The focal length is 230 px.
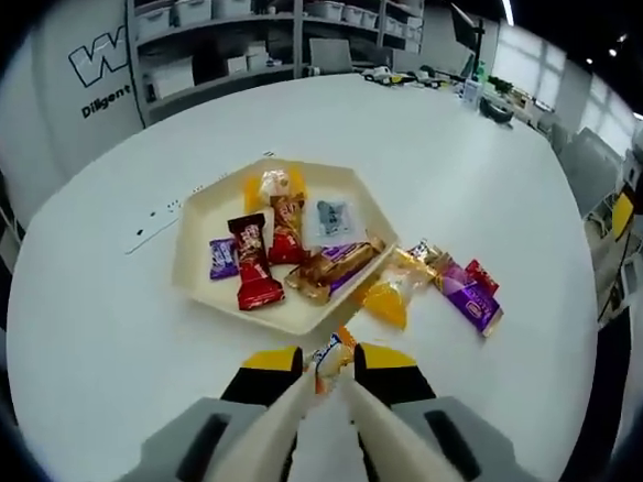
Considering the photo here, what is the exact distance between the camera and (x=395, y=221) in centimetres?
25.1

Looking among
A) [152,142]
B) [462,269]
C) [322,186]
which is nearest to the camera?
[462,269]

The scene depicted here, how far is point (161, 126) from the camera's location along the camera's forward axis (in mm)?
537

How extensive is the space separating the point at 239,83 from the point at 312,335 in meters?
2.607

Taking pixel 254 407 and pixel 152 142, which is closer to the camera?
pixel 254 407

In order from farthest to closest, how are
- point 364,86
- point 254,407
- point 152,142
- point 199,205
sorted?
point 364,86
point 152,142
point 199,205
point 254,407

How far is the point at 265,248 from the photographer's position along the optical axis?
0.704 ft

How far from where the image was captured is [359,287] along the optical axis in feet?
0.606

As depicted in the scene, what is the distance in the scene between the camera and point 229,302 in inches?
6.94

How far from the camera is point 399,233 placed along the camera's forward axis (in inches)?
9.44

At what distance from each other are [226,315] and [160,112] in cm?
235.9

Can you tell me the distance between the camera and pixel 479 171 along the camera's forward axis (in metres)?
0.354

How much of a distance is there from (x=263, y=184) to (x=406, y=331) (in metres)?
0.209

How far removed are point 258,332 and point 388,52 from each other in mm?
3532

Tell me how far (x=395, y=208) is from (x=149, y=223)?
318mm

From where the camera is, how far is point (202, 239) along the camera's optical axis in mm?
220

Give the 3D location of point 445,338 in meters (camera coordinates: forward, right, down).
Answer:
(0.163, 0.104, 0.082)

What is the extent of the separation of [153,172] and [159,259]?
9.25 inches

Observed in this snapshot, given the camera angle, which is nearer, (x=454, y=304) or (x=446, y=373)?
(x=446, y=373)

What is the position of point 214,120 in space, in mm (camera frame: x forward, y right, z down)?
(497, -279, -312)

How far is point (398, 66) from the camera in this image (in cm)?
217.5

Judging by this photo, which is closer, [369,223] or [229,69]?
[369,223]

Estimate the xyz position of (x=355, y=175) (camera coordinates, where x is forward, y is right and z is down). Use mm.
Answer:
(255, 38, -74)
